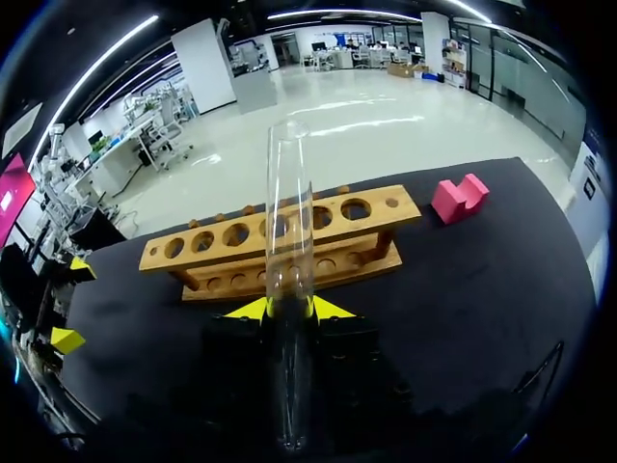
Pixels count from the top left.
[request] Q: distance between the spot at (455, 141) and the spot at (174, 195) (meters)?
[reply] 3.26 m
[request] Q: distance between the spot at (255, 270) and the spot at (280, 267) (meters)?
[reply] 0.12 m
[request] Q: distance between the spot at (165, 158) and the spot at (158, 195) (meters)?
[reply] 0.97 m
[request] For this image, determine the depth of the spot at (174, 195). Measure in meters.
[reply] 1.89 m
[request] What's the range from the camera to the spot at (158, 195) (meters)?
[reply] 2.00 m
